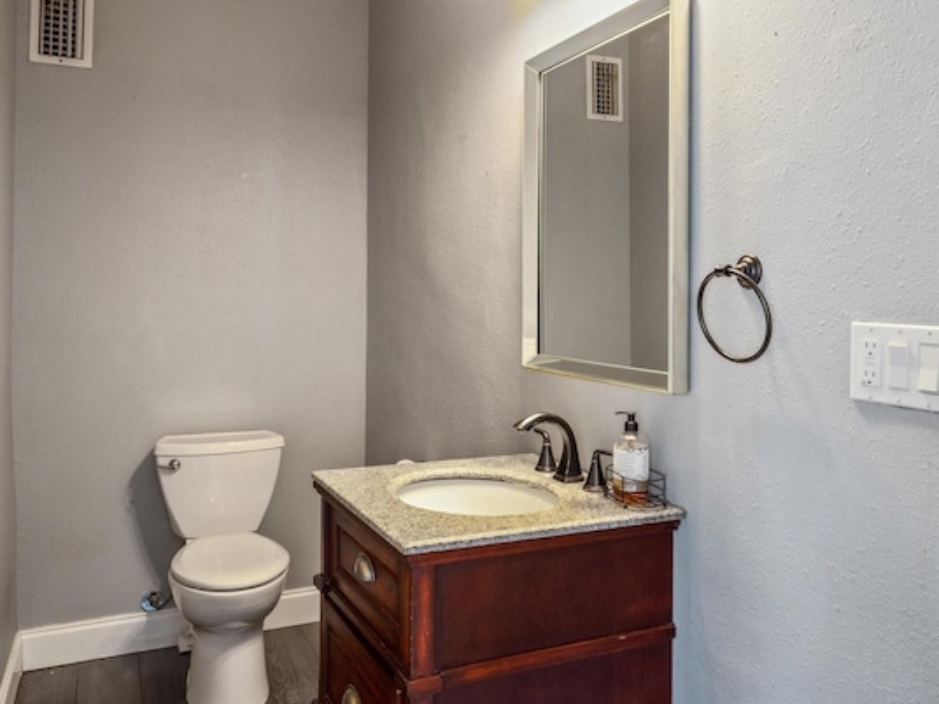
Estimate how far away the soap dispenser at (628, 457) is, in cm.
153.0
